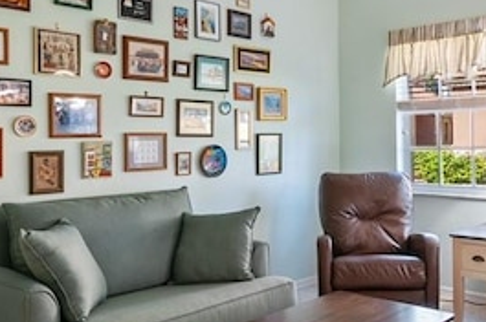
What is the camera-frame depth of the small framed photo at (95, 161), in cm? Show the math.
Edges: (97, 139), (97, 178)
Actual size parallel to the image plane ≈ 22.0 cm
Size in the image = 178 − 139 = 39 px
Focal length ≈ 560 px
Depth = focal length × actual size / size in the image = 560 × 22.0 / 39 = 315.9 cm
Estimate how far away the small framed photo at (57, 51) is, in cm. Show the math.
Edges: (57, 29), (57, 74)
Actual size parallel to the image plane ≈ 24.2 cm
Size in the image = 74 − 29 = 45 px
Depth = focal length × actual size / size in the image = 560 × 24.2 / 45 = 301.2 cm
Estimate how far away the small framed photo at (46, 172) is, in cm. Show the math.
Edges: (46, 150), (46, 195)
Actual size parallel to the image plane ≈ 23.6 cm
Size in the image = 195 − 150 = 45 px
Depth = focal length × actual size / size in the image = 560 × 23.6 / 45 = 293.7 cm
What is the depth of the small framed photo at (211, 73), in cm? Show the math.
Edges: (210, 55), (210, 91)
Actual size parallel to the image plane ≈ 24.7 cm
Size in the image = 91 − 55 = 36 px
Depth = focal length × actual size / size in the image = 560 × 24.7 / 36 = 384.2 cm
